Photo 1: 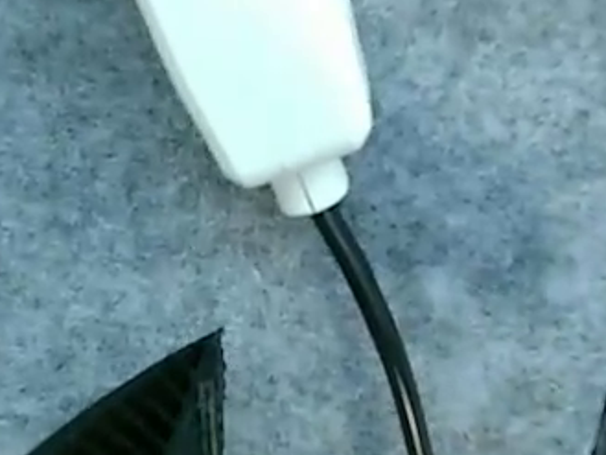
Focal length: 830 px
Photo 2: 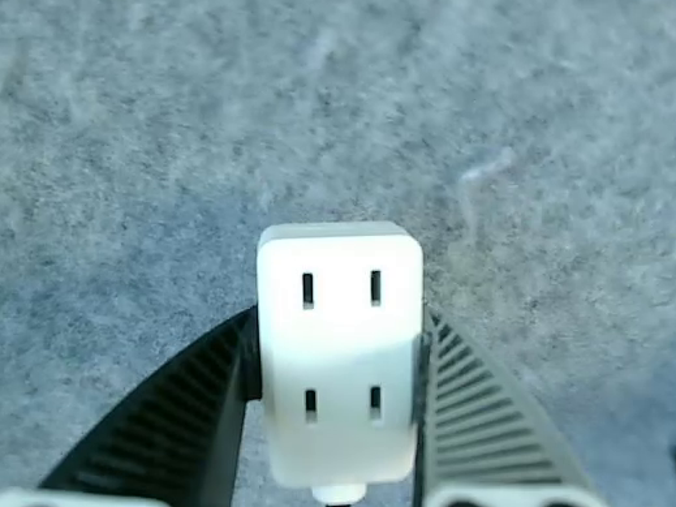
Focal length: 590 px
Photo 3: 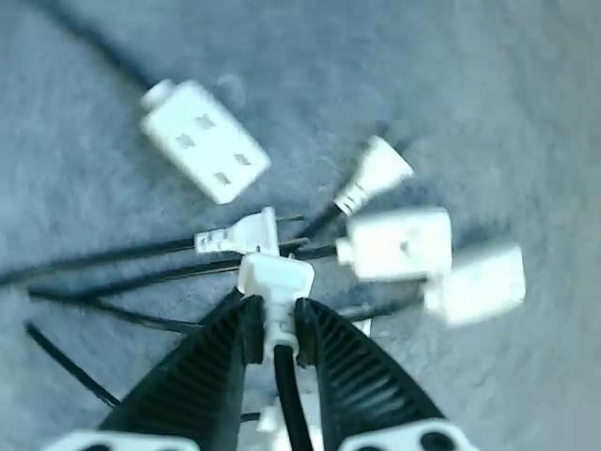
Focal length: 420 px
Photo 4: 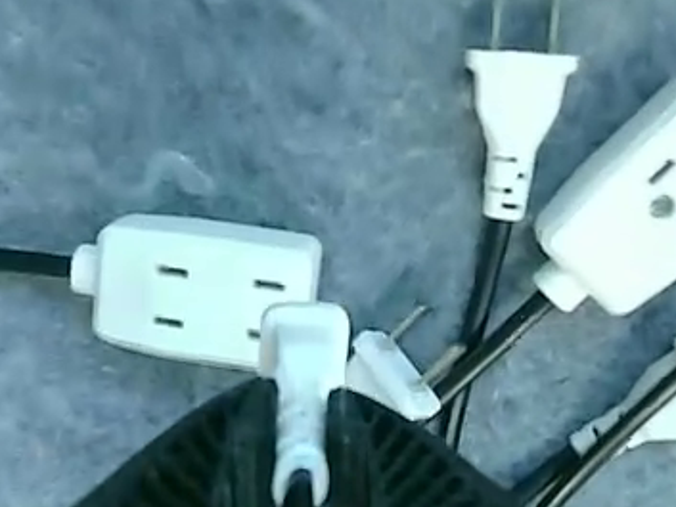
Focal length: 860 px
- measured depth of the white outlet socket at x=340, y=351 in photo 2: 11.6 cm
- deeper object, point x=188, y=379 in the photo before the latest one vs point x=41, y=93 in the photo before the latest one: Point x=41, y=93 in the photo before the latest one
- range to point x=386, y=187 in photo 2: 15.2 cm
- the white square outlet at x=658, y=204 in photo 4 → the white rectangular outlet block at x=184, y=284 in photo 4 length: 10.6 cm
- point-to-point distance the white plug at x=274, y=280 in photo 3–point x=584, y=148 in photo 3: 21.8 cm
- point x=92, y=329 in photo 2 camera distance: 16.1 cm
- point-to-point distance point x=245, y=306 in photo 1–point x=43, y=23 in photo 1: 5.5 cm
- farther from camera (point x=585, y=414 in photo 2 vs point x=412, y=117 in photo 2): Point x=585, y=414 in photo 2
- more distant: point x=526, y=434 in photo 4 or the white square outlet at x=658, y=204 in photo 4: Point x=526, y=434 in photo 4
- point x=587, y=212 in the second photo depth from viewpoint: 16.6 cm
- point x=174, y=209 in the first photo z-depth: 13.3 cm
